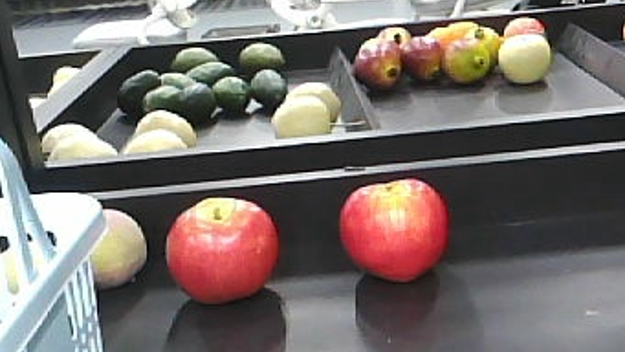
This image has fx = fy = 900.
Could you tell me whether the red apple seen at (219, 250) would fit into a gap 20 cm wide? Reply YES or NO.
YES
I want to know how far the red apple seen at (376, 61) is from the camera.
144.2 cm
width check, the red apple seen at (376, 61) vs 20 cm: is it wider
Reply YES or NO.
NO
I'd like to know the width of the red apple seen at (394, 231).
9.5 cm
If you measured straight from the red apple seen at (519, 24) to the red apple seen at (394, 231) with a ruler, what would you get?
89.3 cm
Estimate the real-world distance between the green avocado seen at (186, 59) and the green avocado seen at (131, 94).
20.6 cm
